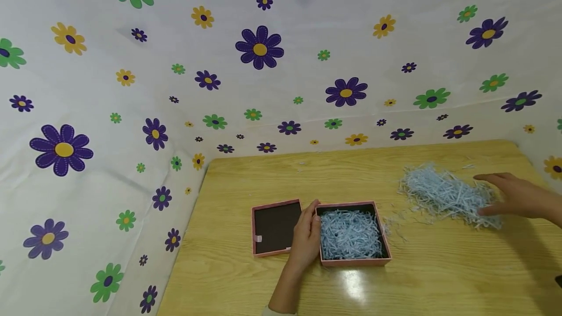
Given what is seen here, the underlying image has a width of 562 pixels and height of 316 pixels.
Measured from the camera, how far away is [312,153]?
2.529 ft

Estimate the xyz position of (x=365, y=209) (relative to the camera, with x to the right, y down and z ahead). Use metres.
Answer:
(0.224, 0.149, 0.567)

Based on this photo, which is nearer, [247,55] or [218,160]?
[247,55]

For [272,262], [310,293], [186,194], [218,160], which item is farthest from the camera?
[218,160]

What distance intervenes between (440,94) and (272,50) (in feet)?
1.322

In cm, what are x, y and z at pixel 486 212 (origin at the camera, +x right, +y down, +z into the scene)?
(46.7, 13.7, 48.8)

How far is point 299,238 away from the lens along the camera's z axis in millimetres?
479

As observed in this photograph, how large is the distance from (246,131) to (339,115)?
0.293 metres

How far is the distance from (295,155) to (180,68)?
0.455 metres

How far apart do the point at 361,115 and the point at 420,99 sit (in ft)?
0.464

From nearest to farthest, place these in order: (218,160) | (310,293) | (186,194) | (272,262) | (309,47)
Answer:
(309,47)
(310,293)
(272,262)
(186,194)
(218,160)

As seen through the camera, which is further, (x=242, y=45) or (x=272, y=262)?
(x=272, y=262)

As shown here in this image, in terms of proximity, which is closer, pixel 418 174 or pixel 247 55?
pixel 247 55

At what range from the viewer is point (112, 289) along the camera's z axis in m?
0.437

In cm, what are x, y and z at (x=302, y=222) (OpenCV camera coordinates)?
(5.3, 16.8, 50.4)

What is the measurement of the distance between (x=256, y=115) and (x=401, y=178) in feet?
1.538

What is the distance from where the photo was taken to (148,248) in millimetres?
545

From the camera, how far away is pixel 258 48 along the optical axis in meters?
0.446

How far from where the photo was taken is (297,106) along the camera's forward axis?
58.5 cm

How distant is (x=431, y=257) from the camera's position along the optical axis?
0.499 meters

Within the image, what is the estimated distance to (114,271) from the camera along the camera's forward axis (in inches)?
17.60

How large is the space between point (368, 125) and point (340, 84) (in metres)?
0.187

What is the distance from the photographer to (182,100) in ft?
1.965
